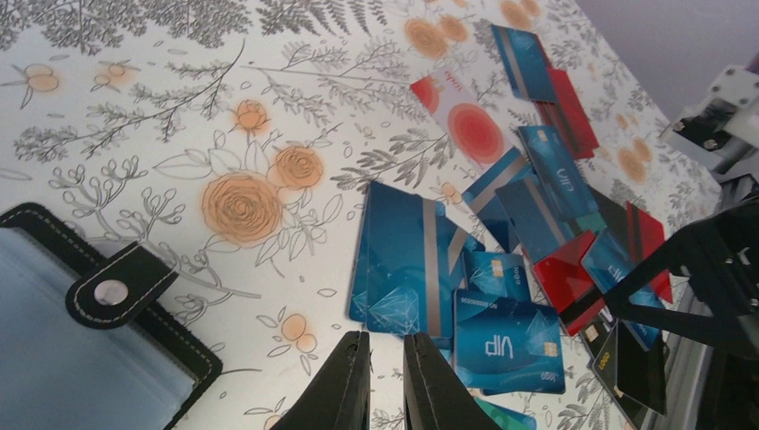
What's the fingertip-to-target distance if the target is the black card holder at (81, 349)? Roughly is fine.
The straight-line distance between the gripper tips and the black card holder at (81, 349) is 120 millimetres.
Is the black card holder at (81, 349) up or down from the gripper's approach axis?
For pointing at the black card holder at (81, 349), the required vertical shift in the gripper's frame is down.
